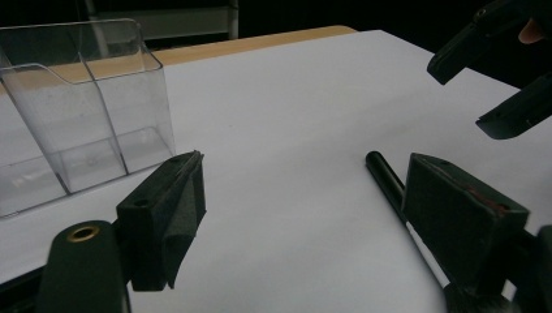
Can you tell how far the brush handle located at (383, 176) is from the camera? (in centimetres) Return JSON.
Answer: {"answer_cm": 24.3}
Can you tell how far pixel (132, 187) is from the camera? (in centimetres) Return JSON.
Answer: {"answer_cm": 22.1}
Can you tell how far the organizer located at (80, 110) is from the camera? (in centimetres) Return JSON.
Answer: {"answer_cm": 17.5}
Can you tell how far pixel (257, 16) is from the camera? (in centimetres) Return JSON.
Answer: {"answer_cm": 174.0}
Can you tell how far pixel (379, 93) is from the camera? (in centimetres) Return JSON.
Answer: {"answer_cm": 39.3}
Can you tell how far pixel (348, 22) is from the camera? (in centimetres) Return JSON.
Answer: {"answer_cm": 126.2}
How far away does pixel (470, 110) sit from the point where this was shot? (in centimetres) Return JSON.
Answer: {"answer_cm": 38.5}
